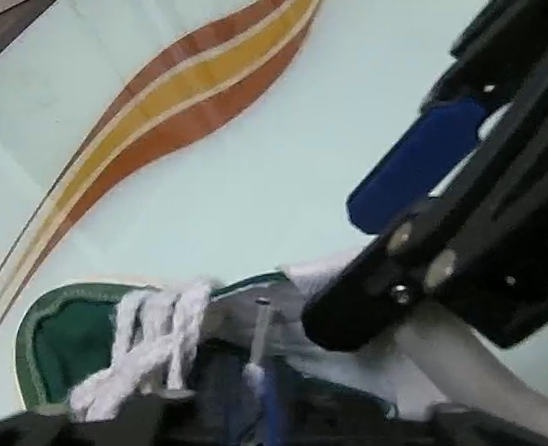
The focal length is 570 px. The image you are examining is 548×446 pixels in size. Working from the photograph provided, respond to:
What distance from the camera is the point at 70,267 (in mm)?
313

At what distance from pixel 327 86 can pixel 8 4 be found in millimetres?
2512

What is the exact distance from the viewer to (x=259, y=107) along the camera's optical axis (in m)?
0.34

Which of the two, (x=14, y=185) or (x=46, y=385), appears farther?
(x=14, y=185)

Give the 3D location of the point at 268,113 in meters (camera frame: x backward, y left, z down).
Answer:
(-0.337, 0.003, -0.065)

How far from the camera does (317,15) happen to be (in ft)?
1.29

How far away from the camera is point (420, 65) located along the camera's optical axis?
32.0cm

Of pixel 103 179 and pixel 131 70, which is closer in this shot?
pixel 103 179

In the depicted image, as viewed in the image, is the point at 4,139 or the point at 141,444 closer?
the point at 141,444

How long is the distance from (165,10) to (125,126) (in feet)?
0.53

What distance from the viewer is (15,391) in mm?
268

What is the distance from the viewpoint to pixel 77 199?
0.35m

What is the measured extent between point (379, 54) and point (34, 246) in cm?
24.6

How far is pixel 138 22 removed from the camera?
491 millimetres

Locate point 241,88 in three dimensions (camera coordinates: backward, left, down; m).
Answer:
(-0.364, 0.021, -0.087)

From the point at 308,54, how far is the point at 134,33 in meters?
0.19

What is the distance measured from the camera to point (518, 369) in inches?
7.69
